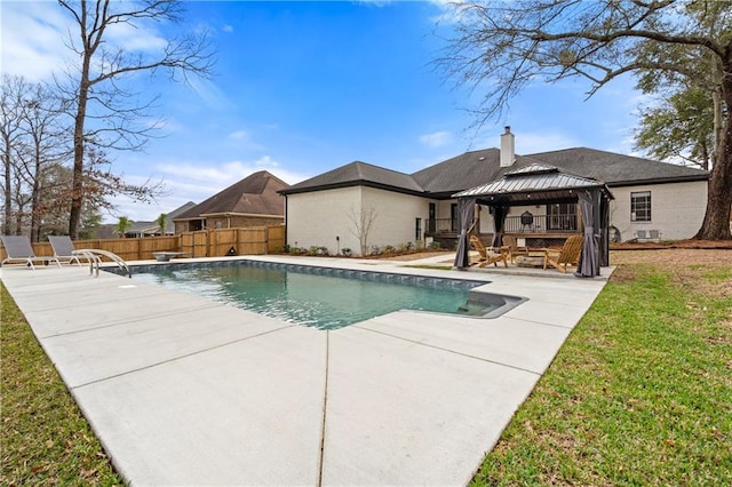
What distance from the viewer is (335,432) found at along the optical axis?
6.78 ft

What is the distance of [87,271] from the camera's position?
421 inches

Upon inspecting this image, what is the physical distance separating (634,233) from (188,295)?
19864 millimetres

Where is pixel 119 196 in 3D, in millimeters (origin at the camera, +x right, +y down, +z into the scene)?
(-11186, -2154, 15312)

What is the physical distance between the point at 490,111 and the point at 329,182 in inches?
398

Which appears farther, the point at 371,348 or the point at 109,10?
the point at 109,10

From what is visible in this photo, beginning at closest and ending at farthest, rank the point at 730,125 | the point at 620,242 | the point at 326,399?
1. the point at 326,399
2. the point at 730,125
3. the point at 620,242

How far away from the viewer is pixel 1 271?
440 inches

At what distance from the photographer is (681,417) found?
228 cm

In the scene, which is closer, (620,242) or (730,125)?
(730,125)

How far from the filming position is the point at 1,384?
2840 mm

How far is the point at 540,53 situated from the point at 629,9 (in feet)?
7.72

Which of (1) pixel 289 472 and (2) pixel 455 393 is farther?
(2) pixel 455 393

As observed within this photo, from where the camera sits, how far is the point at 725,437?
206 cm

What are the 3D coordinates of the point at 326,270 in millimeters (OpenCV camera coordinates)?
(-1494, 1018, 12773)

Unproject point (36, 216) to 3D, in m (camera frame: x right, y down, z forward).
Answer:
(-14.83, -1.21, 15.16)

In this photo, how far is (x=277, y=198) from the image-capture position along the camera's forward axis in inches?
1124

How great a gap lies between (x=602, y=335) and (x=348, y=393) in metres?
3.30

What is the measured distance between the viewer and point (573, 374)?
117 inches

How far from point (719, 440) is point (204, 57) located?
63.6 ft

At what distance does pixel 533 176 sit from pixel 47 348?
467 inches

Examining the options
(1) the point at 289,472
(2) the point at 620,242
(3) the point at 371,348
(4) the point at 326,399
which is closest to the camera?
(1) the point at 289,472

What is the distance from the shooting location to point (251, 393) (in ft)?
8.42
